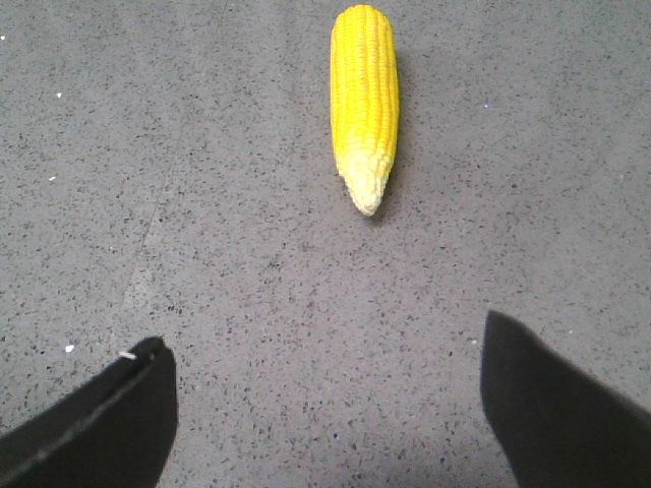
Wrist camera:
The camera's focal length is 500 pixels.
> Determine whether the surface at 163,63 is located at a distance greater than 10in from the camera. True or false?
true
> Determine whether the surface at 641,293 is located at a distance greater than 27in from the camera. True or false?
false
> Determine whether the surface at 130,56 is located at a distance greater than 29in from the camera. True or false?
false
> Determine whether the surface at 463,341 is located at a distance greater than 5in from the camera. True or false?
true
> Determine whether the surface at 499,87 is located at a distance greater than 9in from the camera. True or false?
true
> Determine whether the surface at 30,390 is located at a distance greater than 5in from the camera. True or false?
true
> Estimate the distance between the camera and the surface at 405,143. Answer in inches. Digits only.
14.3
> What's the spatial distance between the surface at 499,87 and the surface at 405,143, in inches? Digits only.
3.9
